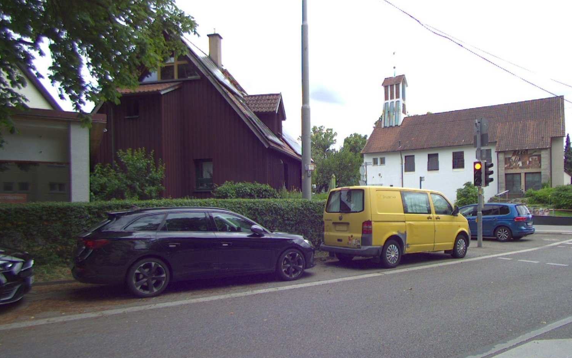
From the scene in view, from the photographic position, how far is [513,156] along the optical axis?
1690 inches

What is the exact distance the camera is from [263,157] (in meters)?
16.1

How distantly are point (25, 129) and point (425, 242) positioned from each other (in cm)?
1250

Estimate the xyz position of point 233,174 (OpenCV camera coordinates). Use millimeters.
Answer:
(-2232, -181, 16469)

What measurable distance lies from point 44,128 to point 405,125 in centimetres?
5073

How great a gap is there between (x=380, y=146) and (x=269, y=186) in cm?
4133

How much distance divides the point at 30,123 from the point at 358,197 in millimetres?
10274

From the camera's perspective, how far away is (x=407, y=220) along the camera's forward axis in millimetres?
9320

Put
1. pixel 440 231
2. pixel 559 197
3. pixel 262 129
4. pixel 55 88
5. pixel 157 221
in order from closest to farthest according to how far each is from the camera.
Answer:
1. pixel 157 221
2. pixel 55 88
3. pixel 440 231
4. pixel 262 129
5. pixel 559 197

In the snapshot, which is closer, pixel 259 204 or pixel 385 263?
pixel 385 263

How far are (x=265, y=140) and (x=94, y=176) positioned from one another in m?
6.64

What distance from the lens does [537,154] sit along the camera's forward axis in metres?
41.2

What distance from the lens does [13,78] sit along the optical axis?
8360mm

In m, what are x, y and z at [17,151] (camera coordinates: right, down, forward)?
(-8.24, -0.77, 12.34)

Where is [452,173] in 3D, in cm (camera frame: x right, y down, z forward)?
(2200, -79, 4851)

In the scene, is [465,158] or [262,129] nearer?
[262,129]

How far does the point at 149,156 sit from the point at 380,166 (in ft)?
144

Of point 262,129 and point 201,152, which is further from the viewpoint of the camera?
point 262,129

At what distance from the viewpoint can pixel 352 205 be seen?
911 cm

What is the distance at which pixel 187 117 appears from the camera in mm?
17122

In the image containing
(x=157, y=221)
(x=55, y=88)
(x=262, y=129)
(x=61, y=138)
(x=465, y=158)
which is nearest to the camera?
(x=157, y=221)

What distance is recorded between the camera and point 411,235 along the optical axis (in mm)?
9382

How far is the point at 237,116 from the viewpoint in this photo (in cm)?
1645
